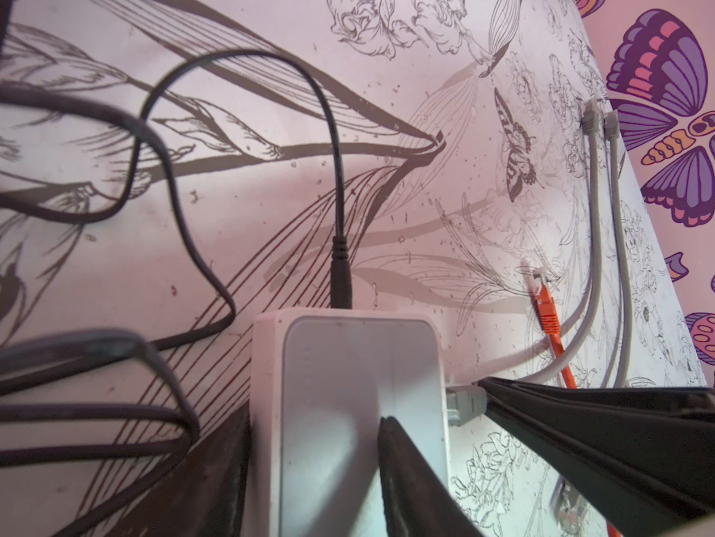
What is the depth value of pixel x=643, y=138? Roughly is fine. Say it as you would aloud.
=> Fifty-three centimetres.
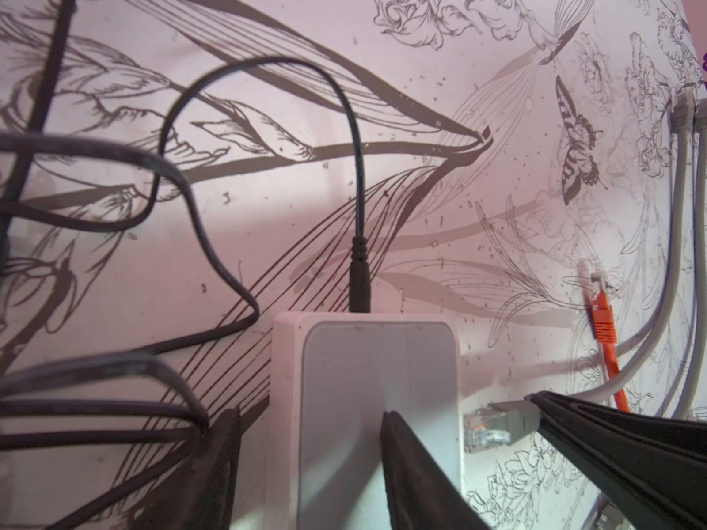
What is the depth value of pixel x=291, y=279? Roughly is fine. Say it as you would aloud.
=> Eleven centimetres.
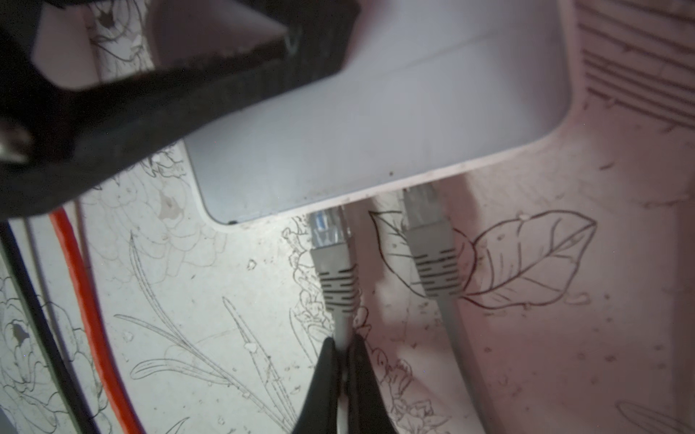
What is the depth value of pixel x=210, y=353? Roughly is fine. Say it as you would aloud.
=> Twelve centimetres.
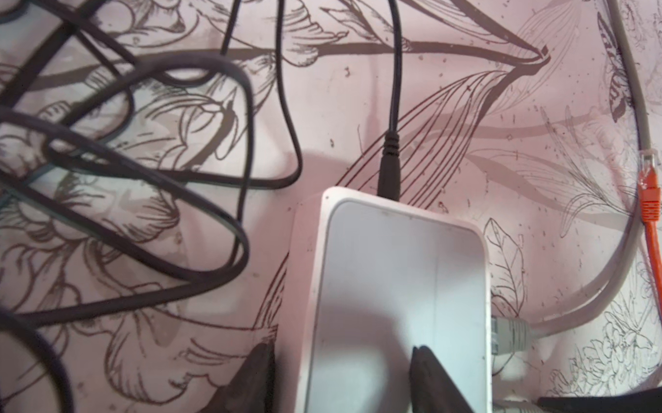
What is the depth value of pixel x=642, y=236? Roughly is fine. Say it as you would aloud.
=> Twenty-two centimetres.
